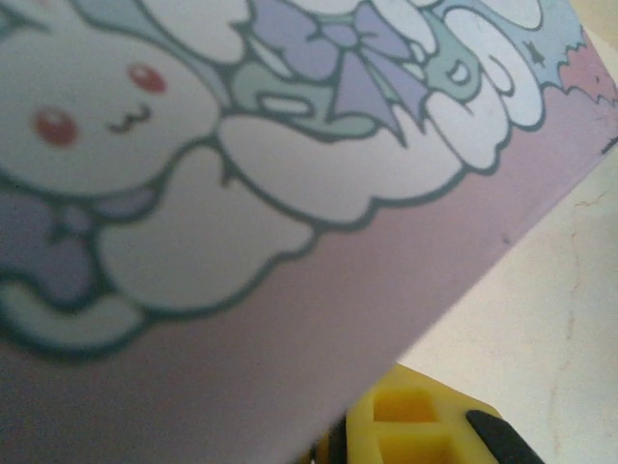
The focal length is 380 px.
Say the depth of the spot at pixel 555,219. 21.8 centimeters
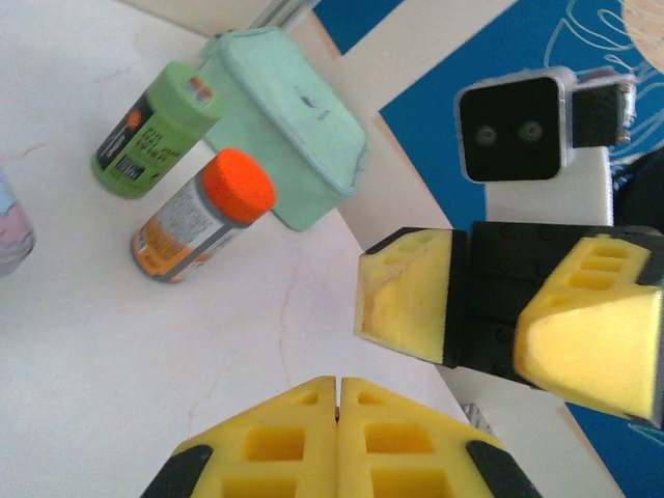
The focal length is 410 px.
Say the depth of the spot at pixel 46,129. 30.6 centimeters
